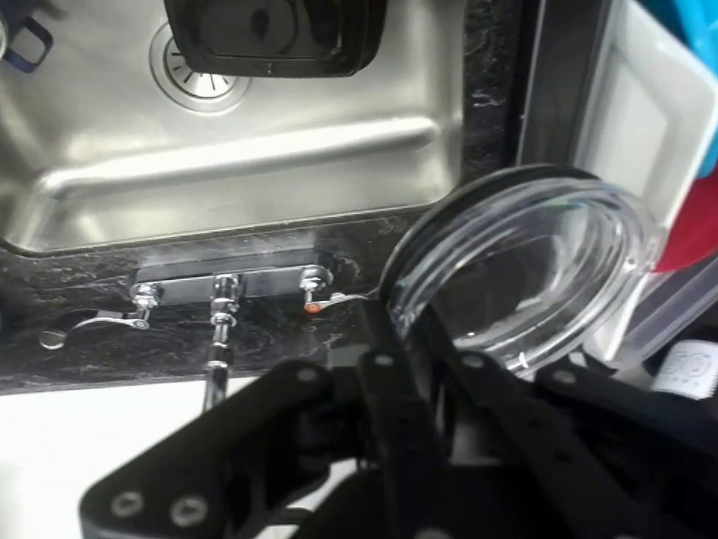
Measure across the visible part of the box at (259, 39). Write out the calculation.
Real size ≈ 21.7 cm
Opposite edges: (174, 39), (381, 39)
Apparent size = 381 - 174 = 207 px
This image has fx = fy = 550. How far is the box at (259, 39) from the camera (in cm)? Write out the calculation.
Depth = focal length * real size / apparent size = 550 * 21.7 / 207 = 57.7 cm
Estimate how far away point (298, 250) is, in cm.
66.2
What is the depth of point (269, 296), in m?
0.69
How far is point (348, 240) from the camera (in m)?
0.64
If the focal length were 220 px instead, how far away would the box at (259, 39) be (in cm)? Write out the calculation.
Depth = focal length * real size / apparent size = 220 * 21.7 / 207 = 23.1 cm
